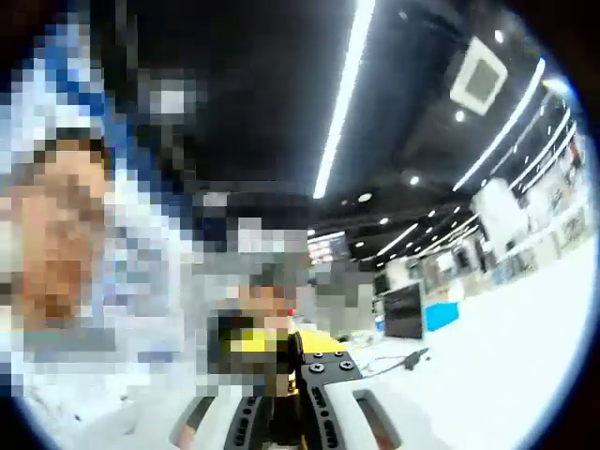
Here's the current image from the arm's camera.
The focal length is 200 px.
Depth reading at the spot at (420, 363)? 407 mm.
Work out how far the spot at (431, 365) is from the camera's viewpoint. 361 mm.
What depth does the camera see the spot at (432, 346) at? 484 mm.
Could you check if the spot at (408, 299) is closer to the camera than 300 mm? No.
